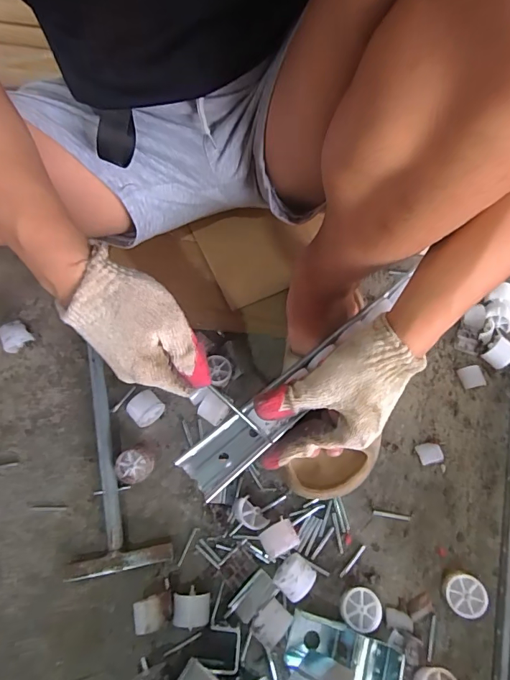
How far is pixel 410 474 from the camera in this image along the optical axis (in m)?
0.464

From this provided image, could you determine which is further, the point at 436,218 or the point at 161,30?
the point at 161,30

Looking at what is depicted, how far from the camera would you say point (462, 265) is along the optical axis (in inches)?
12.02

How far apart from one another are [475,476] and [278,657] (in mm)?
270

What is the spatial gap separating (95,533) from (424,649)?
13.08 inches

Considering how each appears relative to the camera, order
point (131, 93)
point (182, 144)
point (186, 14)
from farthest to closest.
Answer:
point (182, 144)
point (131, 93)
point (186, 14)

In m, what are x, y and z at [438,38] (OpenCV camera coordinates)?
(0.076, -0.124, 0.176)

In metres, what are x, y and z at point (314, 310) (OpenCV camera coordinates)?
(0.060, -0.029, 0.434)

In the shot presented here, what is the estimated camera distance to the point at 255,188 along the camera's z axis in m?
0.457

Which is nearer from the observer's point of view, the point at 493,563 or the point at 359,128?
the point at 359,128

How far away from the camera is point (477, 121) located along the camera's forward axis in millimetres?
194

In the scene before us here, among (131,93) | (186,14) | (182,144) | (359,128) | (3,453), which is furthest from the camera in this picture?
(3,453)

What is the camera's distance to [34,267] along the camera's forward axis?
0.318 meters

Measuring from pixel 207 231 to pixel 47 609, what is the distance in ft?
1.476

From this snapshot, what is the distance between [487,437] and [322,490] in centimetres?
20.9

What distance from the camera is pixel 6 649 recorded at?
399 millimetres

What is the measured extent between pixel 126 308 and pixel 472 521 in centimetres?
40.4

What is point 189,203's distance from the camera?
0.489 meters

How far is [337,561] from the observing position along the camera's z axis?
1.405ft

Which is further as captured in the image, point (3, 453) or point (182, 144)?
point (3, 453)

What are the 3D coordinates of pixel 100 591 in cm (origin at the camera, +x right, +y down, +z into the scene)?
(-15.0, 24.5, 41.6)

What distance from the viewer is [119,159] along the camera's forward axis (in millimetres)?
410

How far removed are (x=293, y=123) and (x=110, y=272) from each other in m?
0.175
